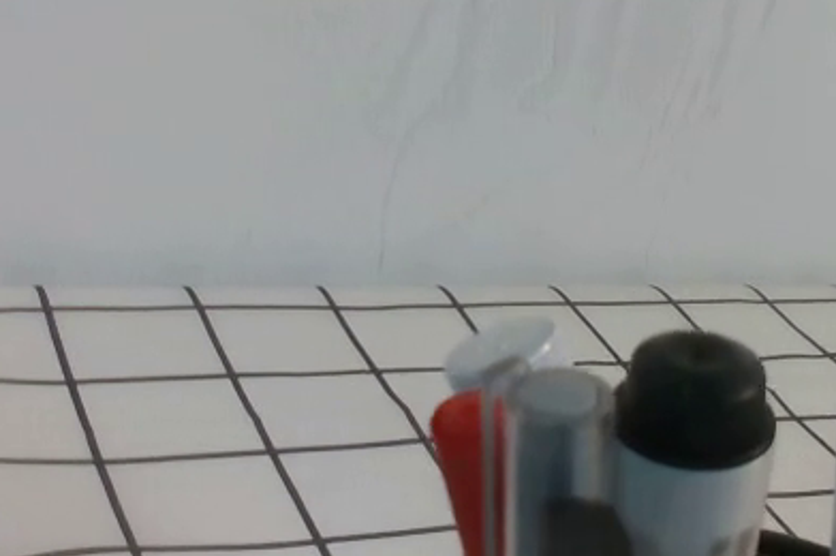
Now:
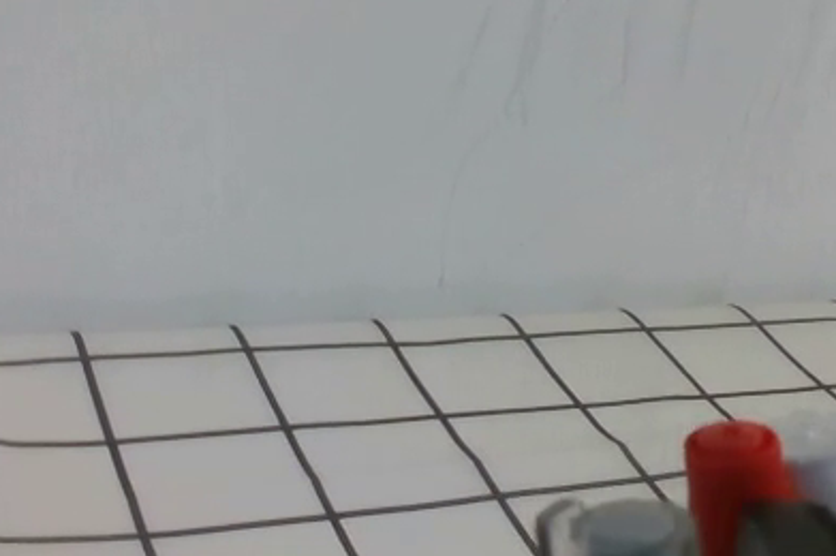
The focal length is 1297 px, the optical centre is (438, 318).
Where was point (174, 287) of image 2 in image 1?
[132, 246]
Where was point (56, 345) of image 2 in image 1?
[21, 297]
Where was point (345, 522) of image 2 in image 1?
[283, 457]
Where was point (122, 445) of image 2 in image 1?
[81, 385]
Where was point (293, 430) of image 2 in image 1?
[239, 378]
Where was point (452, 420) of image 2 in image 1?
[385, 374]
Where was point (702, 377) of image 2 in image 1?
[618, 346]
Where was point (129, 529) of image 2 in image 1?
[85, 455]
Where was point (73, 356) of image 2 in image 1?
[37, 306]
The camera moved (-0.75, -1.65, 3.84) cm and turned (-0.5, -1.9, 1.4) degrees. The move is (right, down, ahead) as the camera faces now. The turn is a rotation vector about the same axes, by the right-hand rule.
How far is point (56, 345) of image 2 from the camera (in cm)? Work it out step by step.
Match in image 1: (21, 297)
Lens distortion: small
Corrected for the turn = (21, 297) rotated by (0.5, 1.9, -1.4) degrees = (67, 296)
Disparity in y = 296 - 345 = -49 px
Pixels from centre = 296 - 318 = -22 px
Depth = (focal length × move down - pixels from centre × move ahead) / disparity = (1297 × (-1.65) - (-22) × 3.84) / (-49) = (-2140.05 - (-84.48)) / (-49) = -2055.57 / (-49) = 42.0 cm
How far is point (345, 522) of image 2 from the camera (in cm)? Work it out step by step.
Match in image 1: (283, 457)
Lens distortion: small
Corrected for the turn = (283, 457) rotated by (0.5, 1.9, -1.4) degrees = (330, 448)
Disparity in y = 448 - 522 = -74 px
Pixels from centre = 448 - 318 = 130 px
Depth = (focal length × move down - pixels from centre × move ahead) / disparity = (1297 × (-1.65) - 130 × 3.84) / (-74) = (-2140.05 - 499.2) / (-74) = -2639.25 / (-74) = 35.7 cm
